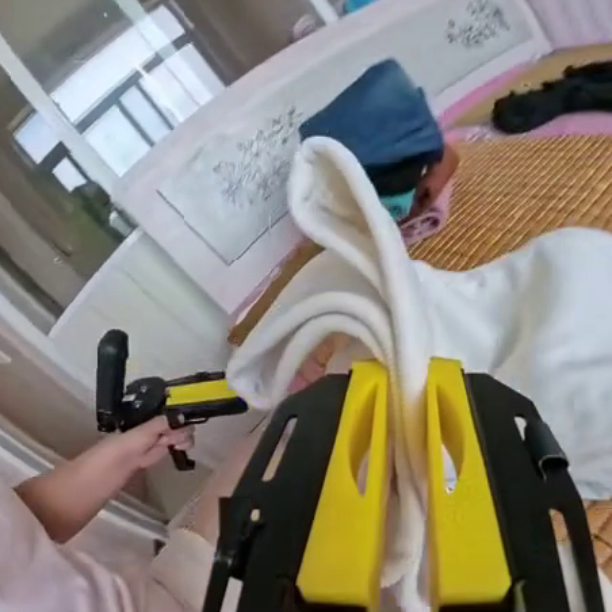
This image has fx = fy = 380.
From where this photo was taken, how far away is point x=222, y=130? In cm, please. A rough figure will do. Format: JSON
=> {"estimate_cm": 108}
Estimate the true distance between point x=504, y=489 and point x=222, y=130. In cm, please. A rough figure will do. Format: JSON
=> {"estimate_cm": 119}
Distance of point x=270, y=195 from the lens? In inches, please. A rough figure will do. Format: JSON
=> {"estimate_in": 46}
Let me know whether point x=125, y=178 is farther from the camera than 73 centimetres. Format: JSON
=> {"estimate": true}
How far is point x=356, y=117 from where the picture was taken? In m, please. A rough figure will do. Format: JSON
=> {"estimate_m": 0.69}
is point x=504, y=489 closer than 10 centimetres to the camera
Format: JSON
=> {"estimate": true}
